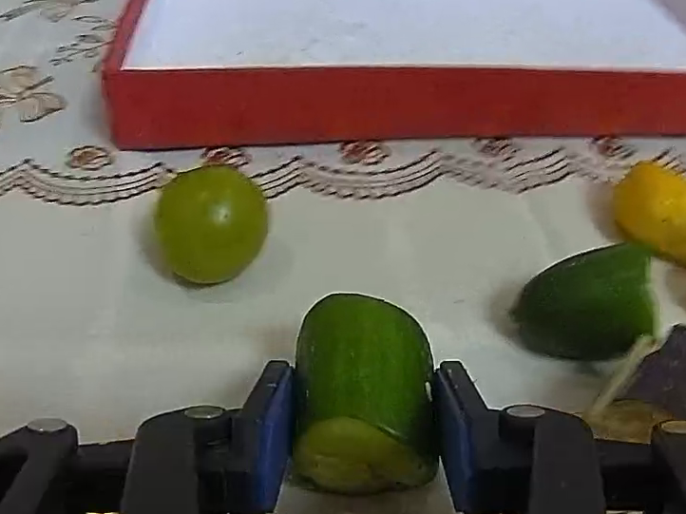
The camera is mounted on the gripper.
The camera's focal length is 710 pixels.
Prompt: Looking at the gripper camera image, is the green lime narrower than 0.05 metres?
Response: yes

Prompt: To get to the green cucumber chunk, must the green lime move right or left in the picture?
Response: right

Prompt: From where the camera sits, is the green cucumber chunk closer or farther than the green lime?
Response: closer

